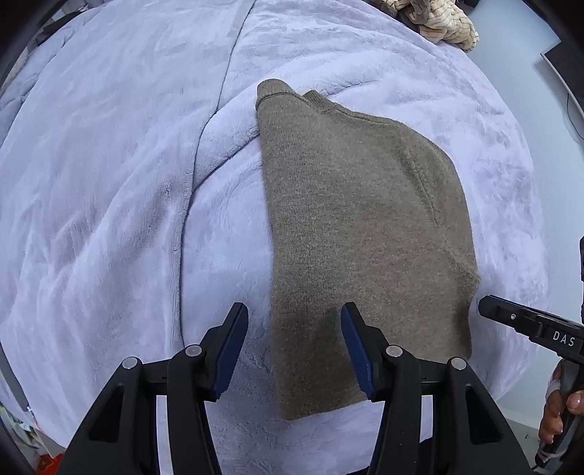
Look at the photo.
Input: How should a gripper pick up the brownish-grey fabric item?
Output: Pinch a raised fold or edge of the fabric gently and lift it slowly.
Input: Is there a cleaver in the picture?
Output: No, there isn't.
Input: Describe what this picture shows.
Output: A brownish-grey piece of fabric lies on a pale lavender blanket, with black gripper fingers in the foreground and parts of other robotic arms at the right.
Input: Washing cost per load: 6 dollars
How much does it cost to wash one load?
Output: 6 dollars
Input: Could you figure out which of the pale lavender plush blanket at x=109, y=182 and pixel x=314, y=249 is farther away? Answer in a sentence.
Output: The pale lavender plush blanket at x=109, y=182 lies farther out.
